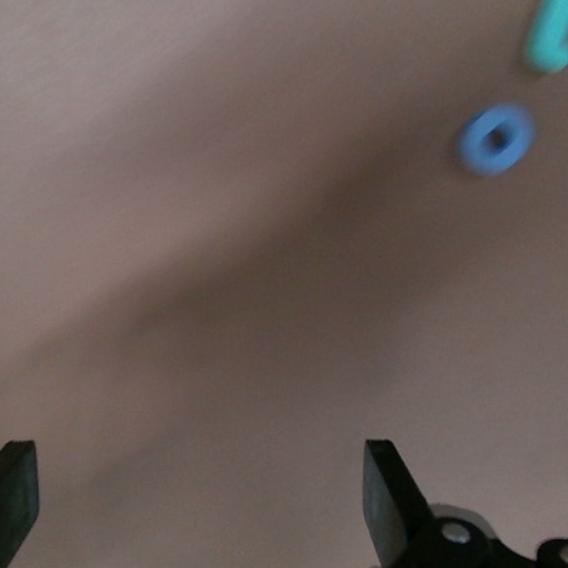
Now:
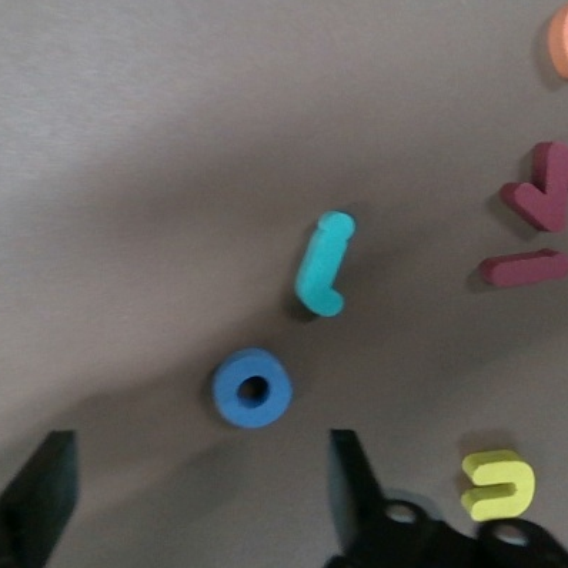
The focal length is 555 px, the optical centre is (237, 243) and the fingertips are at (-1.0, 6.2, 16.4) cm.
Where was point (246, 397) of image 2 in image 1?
[491, 147]
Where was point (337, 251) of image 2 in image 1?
out of view
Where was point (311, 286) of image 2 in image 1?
[541, 48]
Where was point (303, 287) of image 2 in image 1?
[532, 52]
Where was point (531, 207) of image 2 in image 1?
out of view
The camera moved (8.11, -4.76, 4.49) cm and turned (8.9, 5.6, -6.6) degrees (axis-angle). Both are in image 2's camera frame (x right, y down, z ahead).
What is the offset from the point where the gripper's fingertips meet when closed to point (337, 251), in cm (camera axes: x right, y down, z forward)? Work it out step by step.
In image 1: out of view, so can't triangulate
Depth by eye ≈ 17.4 cm
Right of the camera = (x - centre x) * depth / focal length = (337 - 237) * 17.4 / 555 = 3.1 cm
Down from the camera = (y - centre y) * depth / focal length = (251 - 243) * 17.4 / 555 = 0.3 cm
From the fingertips = (right, down, depth) - fingertips = (3.1, 0.3, 17.4) - (-1.0, 6.2, 16.4) = (4.1, -5.9, 1.0) cm
Between the fingers? no
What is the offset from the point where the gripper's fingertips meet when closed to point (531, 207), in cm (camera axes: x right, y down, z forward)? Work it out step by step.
In image 1: out of view, so can't triangulate
Depth by eye ≈ 18.0 cm
Right of the camera = (x - centre x) * depth / focal length = (531 - 237) * 18.0 / 555 = 9.5 cm
Down from the camera = (y - centre y) * depth / focal length = (207 - 243) * 18.0 / 555 = -1.2 cm
From the fingertips = (right, down, depth) - fingertips = (9.5, -1.2, 18.0) - (-1.0, 6.2, 16.4) = (10.5, -7.4, 1.6) cm
Between the fingers? no
